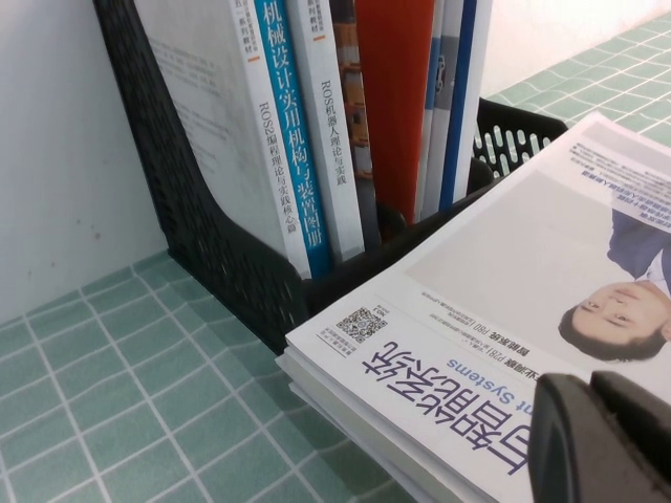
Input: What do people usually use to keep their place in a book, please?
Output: A bookmark
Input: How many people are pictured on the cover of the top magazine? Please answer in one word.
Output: One
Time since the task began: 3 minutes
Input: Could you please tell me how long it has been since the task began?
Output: It has been 3 minutes since the task began.
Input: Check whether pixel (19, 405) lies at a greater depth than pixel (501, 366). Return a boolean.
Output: True
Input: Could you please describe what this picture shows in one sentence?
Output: A black holder with several upright books stands on a green surface with a white grid, next to a stack of magazines with a person on the top cover.
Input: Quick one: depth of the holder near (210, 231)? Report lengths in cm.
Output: 47.9
